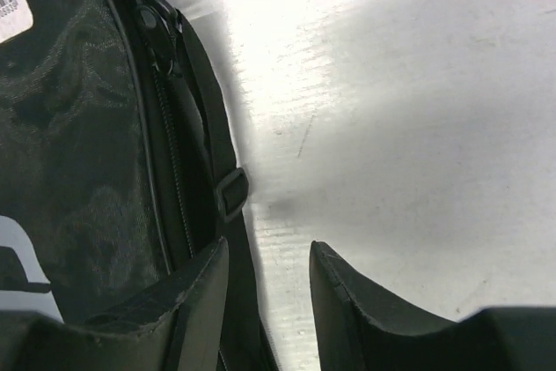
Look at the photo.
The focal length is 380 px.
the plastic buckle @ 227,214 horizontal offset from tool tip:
left by 16 mm
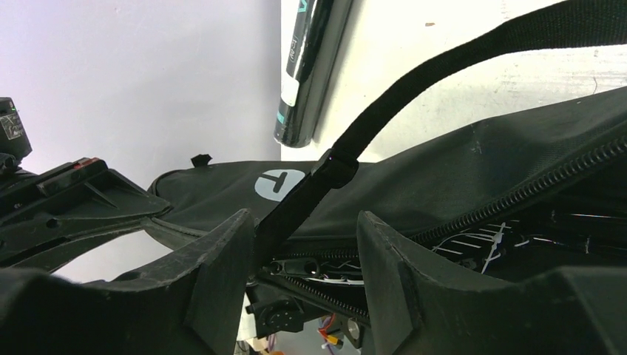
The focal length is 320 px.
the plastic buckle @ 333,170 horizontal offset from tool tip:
right by 13 mm
